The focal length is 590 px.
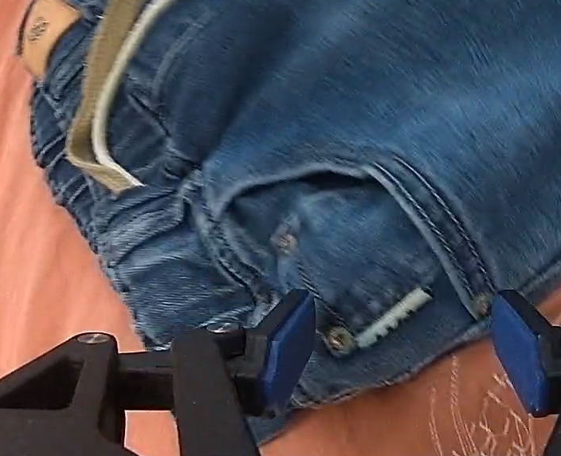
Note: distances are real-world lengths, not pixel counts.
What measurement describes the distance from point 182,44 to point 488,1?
0.127 metres

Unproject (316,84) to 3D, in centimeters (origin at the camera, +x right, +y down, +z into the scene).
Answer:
(1.2, -5.1, 20.7)

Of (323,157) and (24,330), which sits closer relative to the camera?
(323,157)

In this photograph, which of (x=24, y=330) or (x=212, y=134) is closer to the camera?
(x=212, y=134)

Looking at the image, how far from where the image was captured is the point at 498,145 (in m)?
0.168

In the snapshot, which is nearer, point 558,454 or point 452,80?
point 558,454

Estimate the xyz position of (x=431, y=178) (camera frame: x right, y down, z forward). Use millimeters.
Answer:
(45, -15, 173)

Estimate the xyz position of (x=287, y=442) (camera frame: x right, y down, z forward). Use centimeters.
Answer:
(0.0, 8.6, 22.9)

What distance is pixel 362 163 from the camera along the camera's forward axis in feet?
0.603

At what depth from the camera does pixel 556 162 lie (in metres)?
0.161

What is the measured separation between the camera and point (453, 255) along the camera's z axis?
6.65 inches

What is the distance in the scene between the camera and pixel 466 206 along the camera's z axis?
0.169 meters

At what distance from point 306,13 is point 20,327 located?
0.896 ft

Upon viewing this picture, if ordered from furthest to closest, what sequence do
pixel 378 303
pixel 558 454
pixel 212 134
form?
pixel 212 134
pixel 378 303
pixel 558 454

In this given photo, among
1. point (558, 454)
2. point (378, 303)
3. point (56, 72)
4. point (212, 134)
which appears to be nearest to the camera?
point (558, 454)

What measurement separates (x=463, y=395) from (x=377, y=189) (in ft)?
0.244

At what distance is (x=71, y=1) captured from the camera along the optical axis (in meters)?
0.334

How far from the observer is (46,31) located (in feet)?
1.131

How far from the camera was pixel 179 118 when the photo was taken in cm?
23.9

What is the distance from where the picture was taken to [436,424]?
0.190 metres

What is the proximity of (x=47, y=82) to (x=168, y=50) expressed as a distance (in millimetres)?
119

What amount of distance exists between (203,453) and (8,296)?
0.353 metres

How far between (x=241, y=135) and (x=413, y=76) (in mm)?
71
